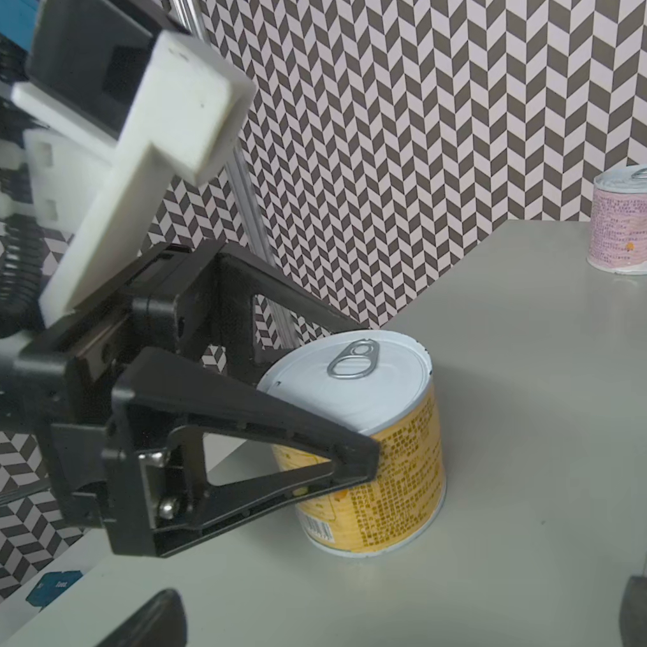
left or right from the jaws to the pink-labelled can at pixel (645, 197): right
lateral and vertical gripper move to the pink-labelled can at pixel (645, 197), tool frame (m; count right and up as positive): 0.191, 0.053
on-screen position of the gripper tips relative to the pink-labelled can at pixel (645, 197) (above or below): below
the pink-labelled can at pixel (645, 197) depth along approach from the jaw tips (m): 0.256
